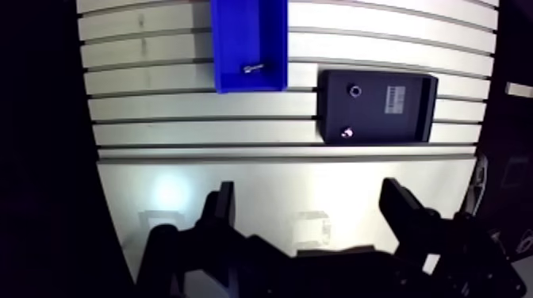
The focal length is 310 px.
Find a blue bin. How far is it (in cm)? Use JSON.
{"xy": [245, 40], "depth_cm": 45.6}
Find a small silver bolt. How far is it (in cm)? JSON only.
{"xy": [254, 68], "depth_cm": 46.7}
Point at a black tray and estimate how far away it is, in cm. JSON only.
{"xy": [412, 119], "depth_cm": 51.1}
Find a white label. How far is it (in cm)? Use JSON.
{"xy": [395, 99], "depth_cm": 49.5}
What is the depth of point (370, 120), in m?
0.51
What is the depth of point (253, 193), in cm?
56.6
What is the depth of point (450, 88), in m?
0.49
